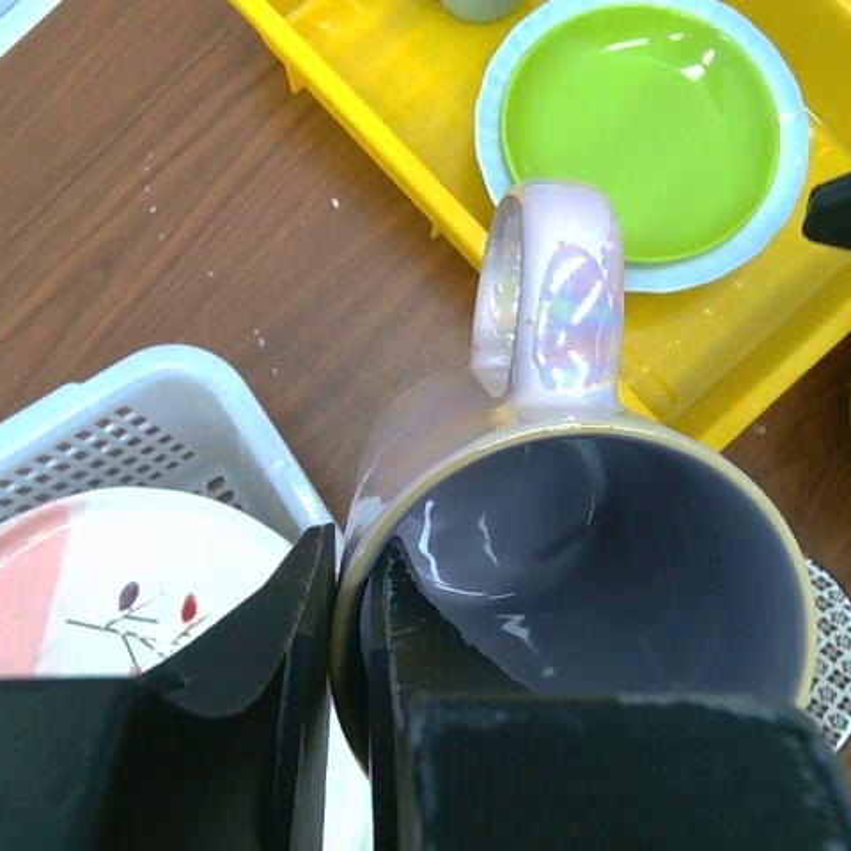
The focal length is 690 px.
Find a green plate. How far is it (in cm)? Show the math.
Location: (633, 101)
Edges: (533, 46), (759, 205)
Apparent span = √((759 - 533)² + (205 - 46)²) = 276 px
Physical span ≈ 15.0 cm
Depth = focal length × physical span / apparent span = 690 × 15.0 / 276 = 37.5 cm
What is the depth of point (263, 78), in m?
0.424
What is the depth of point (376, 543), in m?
0.117
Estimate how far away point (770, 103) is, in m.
0.373
